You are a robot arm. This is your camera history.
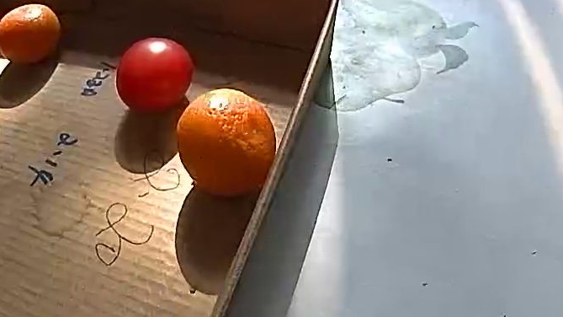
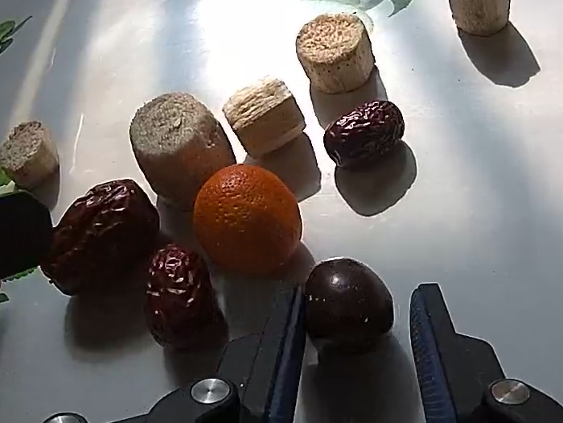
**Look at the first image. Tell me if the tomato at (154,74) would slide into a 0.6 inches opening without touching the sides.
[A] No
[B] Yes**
[A]

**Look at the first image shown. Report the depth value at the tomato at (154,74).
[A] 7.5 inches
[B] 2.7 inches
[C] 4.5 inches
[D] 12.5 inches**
[A]

